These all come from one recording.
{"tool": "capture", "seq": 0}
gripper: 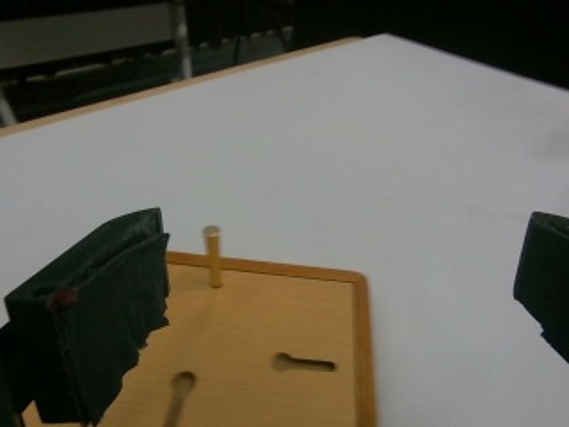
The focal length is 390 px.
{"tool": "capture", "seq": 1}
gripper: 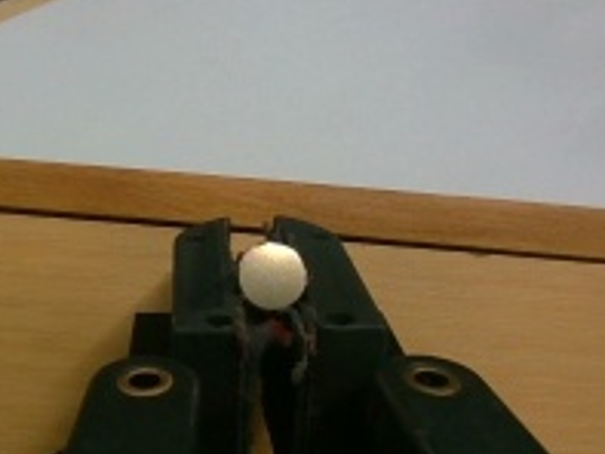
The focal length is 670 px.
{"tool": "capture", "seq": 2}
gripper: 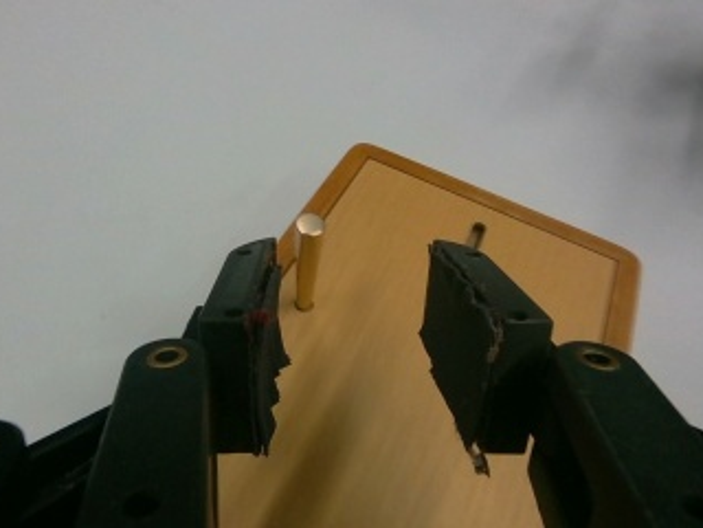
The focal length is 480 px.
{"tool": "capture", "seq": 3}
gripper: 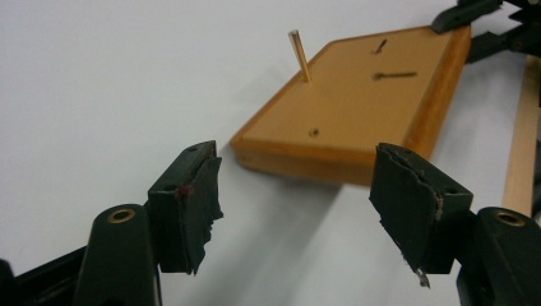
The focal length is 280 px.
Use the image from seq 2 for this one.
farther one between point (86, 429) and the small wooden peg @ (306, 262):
the small wooden peg @ (306, 262)
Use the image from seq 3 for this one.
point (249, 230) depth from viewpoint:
17.6 cm
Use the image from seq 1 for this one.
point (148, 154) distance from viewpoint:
31.3 cm
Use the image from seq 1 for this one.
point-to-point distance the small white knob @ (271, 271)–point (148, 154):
24.7 cm
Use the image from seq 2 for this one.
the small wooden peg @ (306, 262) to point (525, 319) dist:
7.7 cm
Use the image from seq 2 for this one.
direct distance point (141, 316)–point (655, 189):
24.2 cm
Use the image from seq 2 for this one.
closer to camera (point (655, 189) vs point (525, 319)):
point (525, 319)
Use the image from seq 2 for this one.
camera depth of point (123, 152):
21.7 cm
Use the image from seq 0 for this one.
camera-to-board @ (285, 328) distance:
19.6 cm
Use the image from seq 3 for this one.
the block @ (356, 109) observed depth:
17.1 cm
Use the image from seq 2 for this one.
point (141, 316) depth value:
17.0 cm
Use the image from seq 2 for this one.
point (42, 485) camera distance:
5.7 cm
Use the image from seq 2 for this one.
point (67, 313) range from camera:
16.6 cm
